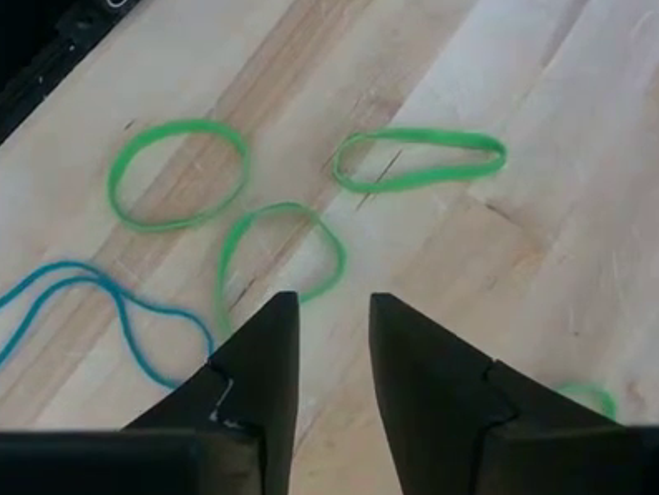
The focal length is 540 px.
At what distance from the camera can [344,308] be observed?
227 mm

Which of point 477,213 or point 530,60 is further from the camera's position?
point 530,60

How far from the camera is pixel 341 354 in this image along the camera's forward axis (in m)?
0.221

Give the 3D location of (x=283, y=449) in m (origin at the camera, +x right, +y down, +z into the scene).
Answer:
(-0.007, 0.029, 0.080)

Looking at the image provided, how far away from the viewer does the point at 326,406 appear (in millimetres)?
215

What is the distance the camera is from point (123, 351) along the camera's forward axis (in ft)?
0.709

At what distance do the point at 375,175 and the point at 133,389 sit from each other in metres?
0.137

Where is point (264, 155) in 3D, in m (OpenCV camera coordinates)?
(-0.030, -0.042, 0.243)

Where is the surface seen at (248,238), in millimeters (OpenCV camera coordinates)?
(-35, -4, 232)

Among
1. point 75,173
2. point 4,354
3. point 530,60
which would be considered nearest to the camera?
point 4,354

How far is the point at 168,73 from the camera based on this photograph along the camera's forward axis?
9.94 inches

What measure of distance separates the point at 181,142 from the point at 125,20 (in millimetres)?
75

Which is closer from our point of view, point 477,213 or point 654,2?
point 477,213

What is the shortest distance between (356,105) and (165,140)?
0.295 ft

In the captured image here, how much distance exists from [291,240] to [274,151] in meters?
0.042

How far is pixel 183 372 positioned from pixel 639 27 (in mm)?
273

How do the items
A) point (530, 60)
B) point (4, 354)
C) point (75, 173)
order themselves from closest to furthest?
point (4, 354) < point (75, 173) < point (530, 60)

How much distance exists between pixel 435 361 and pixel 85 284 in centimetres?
18.8

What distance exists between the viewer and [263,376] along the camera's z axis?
0.071 metres

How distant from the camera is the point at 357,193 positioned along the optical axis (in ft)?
0.792

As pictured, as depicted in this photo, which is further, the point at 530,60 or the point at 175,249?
the point at 530,60

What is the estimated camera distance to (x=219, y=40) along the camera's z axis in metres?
0.259

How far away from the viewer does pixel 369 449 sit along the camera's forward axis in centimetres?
21.2
